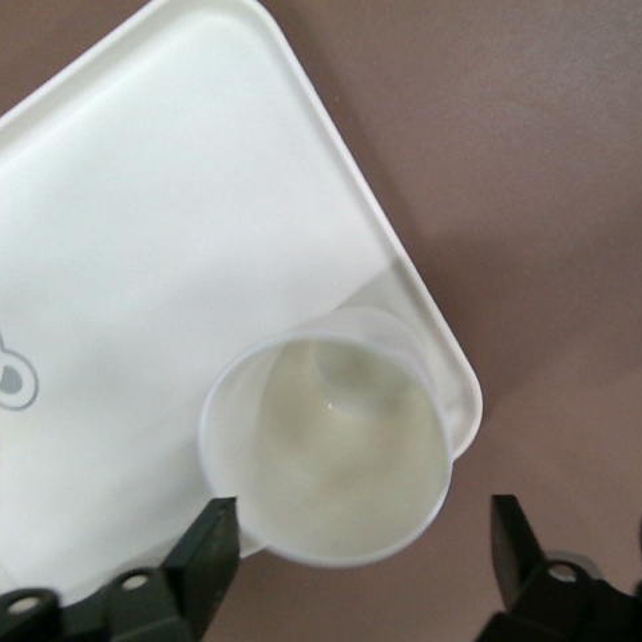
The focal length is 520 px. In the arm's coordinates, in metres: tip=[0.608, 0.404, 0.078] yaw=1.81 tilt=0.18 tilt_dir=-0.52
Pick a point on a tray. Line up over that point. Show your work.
Tray: pixel (173, 207)
Spot straight below the gripper: (389, 423)
Gap right in the image ≈ -0.091 m
Gap up in the image ≈ 0.093 m
Image right, in the arm's axes = (cos(yaw), sin(yaw)) = (cos(1.81), sin(1.81)) = (-0.237, 0.972)
Image up, in the arm's axes = (-sin(yaw), cos(yaw)) = (-0.972, -0.237)
Move = gap right × image right + gap up × image up = -0.091 × (-0.237, 0.972) + 0.093 × (-0.972, -0.237) = (-0.069, -0.110) m
Goal = tip + move = (0.608, 0.404) + (-0.069, -0.110) = (0.539, 0.294) m
Length of the move = √((-0.069)² + (-0.110)²) = 0.130 m
Lined up before moving (within 0.02 m)? 0.130 ≥ 0.02, so no
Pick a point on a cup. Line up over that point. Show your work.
Cup: pixel (324, 431)
Spot straight below the gripper: (389, 423)
Gap right in the image ≈ -0.028 m
Gap up in the image ≈ -0.002 m
Image right, in the arm's axes = (cos(yaw), sin(yaw)) = (cos(1.81), sin(1.81)) = (-0.237, 0.972)
Image up, in the arm's axes = (-sin(yaw), cos(yaw)) = (-0.972, -0.237)
Move = gap right × image right + gap up × image up = -0.028 × (-0.237, 0.972) + (-0.002) × (-0.972, -0.237) = (0.009, -0.027) m
Goal = tip + move = (0.608, 0.404) + (0.009, -0.027) = (0.617, 0.377) m
Length of the move = √(0.009² + (-0.027)²) = 0.028 m
Lined up before moving (within 0.02 m)? 0.028 ≥ 0.02, so no
